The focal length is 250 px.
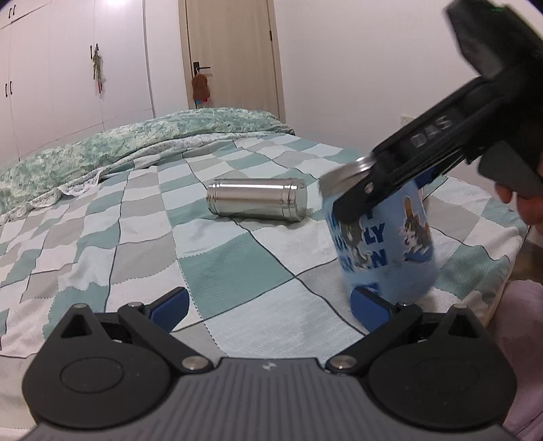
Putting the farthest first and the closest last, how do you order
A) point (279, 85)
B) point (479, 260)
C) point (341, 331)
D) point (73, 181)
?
point (279, 85)
point (73, 181)
point (479, 260)
point (341, 331)

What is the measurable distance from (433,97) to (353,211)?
1487mm

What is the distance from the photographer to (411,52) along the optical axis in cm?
107.3

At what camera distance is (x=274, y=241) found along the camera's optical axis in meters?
0.318

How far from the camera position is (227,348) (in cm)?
18.8

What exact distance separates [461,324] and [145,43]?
7.587 feet

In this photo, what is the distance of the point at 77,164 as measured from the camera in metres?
0.738

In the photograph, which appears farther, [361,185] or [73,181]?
[73,181]

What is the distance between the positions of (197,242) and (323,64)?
6.470ft

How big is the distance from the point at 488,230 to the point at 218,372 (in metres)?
0.387

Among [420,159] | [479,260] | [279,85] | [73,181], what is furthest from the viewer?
[279,85]

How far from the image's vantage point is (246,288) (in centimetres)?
25.0

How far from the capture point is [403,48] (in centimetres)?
109.8

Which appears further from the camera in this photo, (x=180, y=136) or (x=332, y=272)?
(x=180, y=136)

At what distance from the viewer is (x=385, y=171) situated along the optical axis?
112mm

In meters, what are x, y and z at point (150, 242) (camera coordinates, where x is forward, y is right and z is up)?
(0.351, -0.181, -0.021)

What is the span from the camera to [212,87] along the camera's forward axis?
189.6cm

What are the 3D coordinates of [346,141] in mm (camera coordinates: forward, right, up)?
(1837, 583, 672)

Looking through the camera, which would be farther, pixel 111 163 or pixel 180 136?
pixel 180 136

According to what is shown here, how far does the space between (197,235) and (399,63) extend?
5.221 feet

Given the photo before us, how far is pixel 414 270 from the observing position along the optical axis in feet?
0.530

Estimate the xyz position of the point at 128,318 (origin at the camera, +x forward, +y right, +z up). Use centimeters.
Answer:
(7.8, -5.2, -3.3)

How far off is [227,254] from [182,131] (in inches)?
29.37
